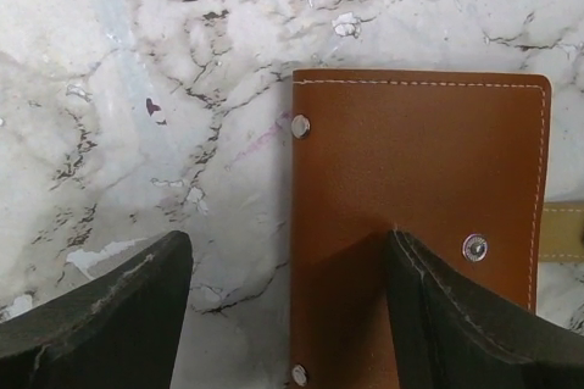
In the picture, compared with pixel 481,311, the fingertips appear higher.
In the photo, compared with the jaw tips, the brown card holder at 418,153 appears higher.
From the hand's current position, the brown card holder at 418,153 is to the right.
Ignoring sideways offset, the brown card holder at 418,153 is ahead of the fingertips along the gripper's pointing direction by 0.024m.
